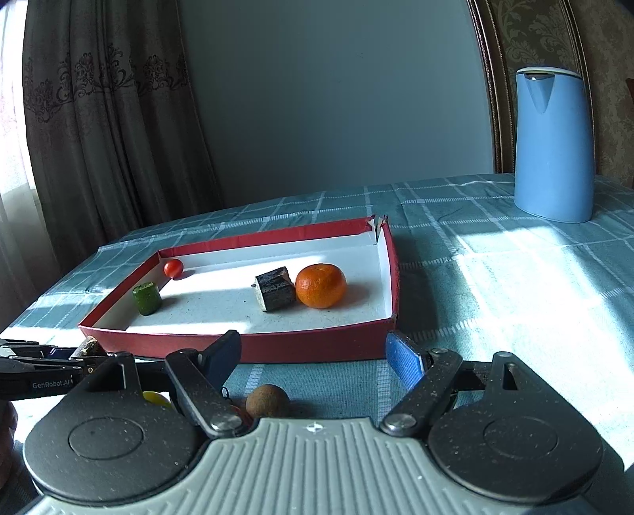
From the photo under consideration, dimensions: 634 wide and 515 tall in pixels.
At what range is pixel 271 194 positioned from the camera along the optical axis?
1.294 metres

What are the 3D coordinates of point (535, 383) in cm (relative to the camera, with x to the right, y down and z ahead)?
(6.2, 3.3, 6.1)

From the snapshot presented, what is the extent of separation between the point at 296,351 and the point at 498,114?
936mm

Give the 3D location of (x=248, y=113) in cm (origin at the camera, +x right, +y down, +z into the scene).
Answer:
(-27.8, -64.6, 114.0)

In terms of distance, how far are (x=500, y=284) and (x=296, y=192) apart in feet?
3.590

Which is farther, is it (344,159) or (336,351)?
(344,159)

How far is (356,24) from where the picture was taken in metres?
0.815

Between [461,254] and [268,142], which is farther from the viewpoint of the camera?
[268,142]

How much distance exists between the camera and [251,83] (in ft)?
3.498

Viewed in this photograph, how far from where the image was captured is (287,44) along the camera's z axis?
939 mm

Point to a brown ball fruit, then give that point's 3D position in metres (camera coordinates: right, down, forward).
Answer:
(268, 400), at (-0.026, 0.078, 0.156)

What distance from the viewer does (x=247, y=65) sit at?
103.1cm

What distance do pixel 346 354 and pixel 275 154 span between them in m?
1.142

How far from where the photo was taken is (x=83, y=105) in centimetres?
65.5

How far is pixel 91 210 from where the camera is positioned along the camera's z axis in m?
0.803

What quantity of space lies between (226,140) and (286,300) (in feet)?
3.938

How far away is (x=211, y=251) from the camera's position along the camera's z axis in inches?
15.18

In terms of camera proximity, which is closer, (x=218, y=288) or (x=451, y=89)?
(x=218, y=288)
